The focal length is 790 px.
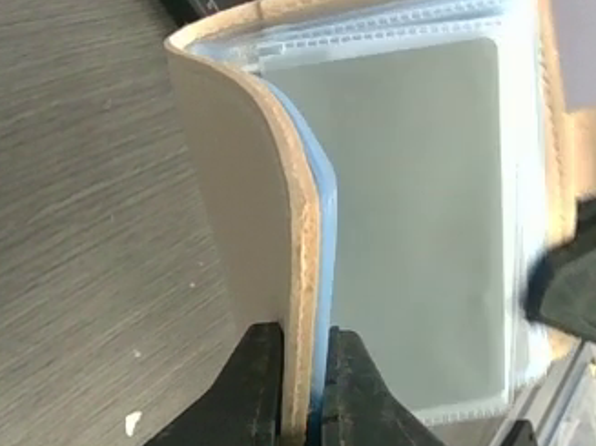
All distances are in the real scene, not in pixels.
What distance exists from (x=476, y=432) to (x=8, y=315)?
1.269 ft

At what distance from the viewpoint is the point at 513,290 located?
176mm

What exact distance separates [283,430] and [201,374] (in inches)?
9.99

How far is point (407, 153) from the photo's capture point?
16.4 centimetres

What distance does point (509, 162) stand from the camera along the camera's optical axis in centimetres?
16.5

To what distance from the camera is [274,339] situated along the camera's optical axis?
12.7 centimetres

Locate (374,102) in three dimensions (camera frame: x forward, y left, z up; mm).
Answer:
(160, -16, 24)

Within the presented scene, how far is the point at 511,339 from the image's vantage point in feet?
0.588

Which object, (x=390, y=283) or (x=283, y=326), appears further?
(x=390, y=283)

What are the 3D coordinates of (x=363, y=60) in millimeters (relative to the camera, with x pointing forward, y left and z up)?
(157, -13, 32)

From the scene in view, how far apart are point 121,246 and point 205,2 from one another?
0.387 ft

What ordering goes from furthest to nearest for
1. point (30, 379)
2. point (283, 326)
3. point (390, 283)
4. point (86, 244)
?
point (86, 244)
point (30, 379)
point (390, 283)
point (283, 326)

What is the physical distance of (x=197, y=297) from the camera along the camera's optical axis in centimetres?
35.5

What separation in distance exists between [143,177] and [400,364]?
7.42 inches

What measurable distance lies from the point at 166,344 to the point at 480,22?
0.220 meters

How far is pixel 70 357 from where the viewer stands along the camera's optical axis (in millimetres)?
295

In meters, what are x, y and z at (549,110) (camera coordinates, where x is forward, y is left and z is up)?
(0.173, -0.055, 0.025)

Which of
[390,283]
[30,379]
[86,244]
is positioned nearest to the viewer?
[390,283]

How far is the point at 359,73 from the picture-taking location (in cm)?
15.8

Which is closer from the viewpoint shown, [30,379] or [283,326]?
[283,326]

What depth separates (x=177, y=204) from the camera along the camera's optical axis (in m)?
0.352

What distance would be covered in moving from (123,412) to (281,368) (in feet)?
0.702
